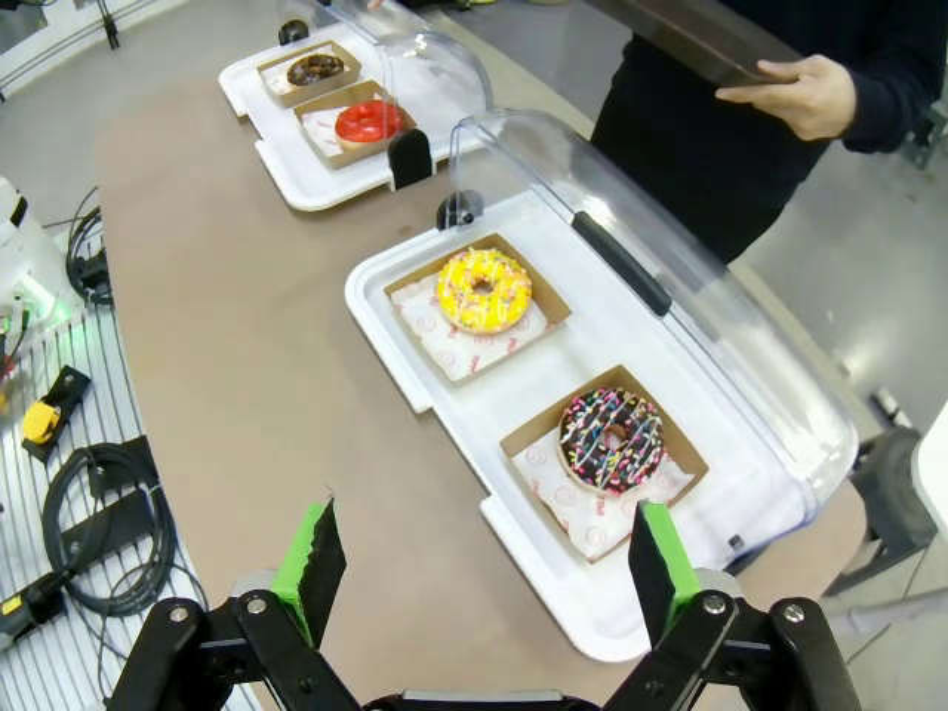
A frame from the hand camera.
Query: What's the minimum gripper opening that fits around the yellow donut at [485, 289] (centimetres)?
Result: 9.2 centimetres.
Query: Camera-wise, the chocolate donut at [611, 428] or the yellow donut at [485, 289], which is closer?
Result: The chocolate donut.
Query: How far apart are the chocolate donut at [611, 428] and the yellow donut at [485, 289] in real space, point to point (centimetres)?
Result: 18.7 centimetres.
